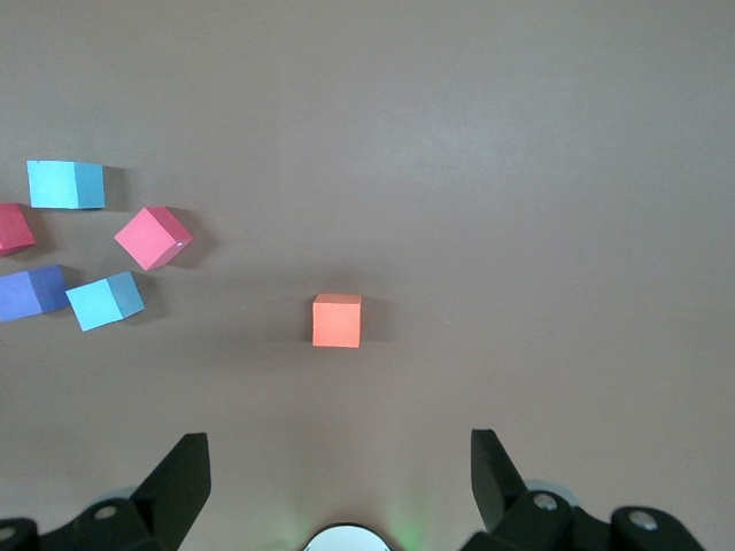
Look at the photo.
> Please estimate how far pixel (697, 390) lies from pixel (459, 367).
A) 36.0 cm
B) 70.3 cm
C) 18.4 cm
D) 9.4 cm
A
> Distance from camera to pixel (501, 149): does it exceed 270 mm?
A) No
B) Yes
B
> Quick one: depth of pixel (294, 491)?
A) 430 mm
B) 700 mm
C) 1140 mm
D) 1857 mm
B
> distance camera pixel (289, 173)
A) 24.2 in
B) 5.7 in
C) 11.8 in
A
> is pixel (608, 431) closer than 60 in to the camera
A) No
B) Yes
B
